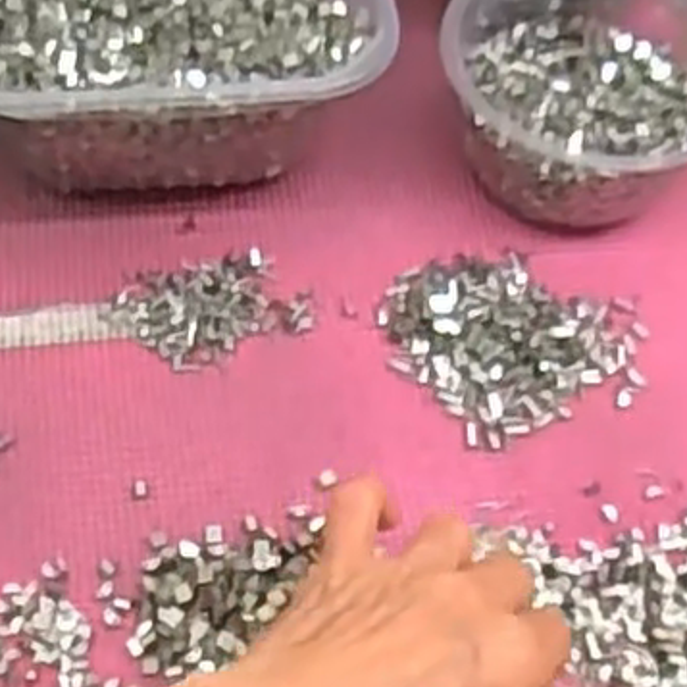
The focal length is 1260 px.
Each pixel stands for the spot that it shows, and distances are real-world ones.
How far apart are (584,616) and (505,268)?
0.470 feet

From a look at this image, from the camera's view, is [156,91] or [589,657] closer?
[589,657]

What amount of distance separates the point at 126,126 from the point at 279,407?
0.117 metres

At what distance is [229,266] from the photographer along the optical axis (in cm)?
49.0

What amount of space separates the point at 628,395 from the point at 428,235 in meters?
0.102

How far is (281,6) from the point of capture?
1.687 ft

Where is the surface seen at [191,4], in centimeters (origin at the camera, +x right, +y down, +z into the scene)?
(-6.4, -14.0, 53.5)

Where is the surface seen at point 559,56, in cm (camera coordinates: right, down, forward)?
(8.6, -11.5, 53.0)

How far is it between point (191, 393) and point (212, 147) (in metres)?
0.095

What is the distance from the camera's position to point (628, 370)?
479 millimetres

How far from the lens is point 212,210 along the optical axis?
512 millimetres

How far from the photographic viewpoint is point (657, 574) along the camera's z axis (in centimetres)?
43.0

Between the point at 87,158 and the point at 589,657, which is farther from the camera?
the point at 87,158

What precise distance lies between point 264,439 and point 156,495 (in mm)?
44

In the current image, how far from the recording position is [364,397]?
1.524ft

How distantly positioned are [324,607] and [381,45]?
0.721 ft

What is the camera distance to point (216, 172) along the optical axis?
495 millimetres

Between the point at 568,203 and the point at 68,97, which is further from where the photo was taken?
the point at 568,203

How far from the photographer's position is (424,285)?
49.5 cm

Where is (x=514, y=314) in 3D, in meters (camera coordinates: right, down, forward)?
(0.064, -0.010, 0.484)

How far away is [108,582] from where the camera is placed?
1.352 feet
